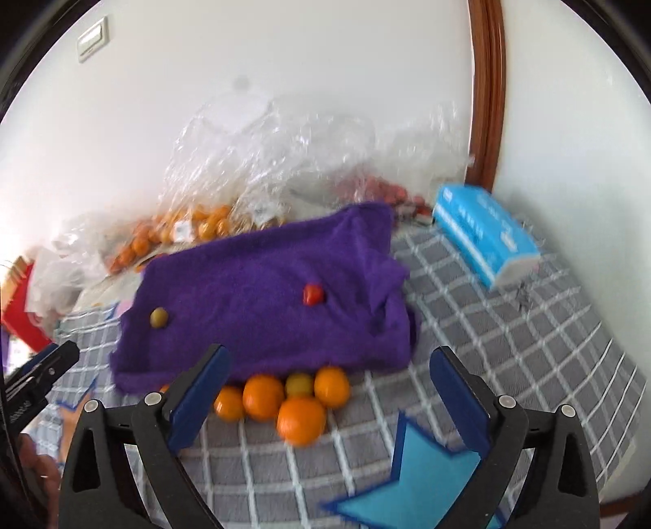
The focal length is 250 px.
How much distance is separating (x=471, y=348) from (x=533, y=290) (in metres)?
0.15

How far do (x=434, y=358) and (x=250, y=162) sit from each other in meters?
0.38

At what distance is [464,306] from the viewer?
256mm

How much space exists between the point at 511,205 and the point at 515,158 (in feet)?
0.36

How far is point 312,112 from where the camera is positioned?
1.261ft

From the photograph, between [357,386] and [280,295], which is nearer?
[357,386]

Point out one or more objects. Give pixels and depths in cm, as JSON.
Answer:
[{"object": "blue tissue pack", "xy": [486, 234], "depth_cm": 25.6}]

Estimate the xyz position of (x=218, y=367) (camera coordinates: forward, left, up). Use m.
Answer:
(0.089, 0.045, -0.036)

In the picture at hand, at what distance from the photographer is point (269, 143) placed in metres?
0.32

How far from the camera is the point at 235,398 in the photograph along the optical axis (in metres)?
0.20

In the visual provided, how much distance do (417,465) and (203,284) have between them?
1.095ft

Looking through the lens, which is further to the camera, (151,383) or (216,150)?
(216,150)

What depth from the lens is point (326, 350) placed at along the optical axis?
21.3 centimetres

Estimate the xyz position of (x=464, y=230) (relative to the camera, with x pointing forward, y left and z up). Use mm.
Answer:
(292, -175, 60)

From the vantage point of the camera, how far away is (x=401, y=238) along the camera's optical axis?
343 mm

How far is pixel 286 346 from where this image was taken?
0.25 m

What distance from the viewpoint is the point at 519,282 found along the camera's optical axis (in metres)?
0.28

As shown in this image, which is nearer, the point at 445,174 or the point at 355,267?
the point at 355,267
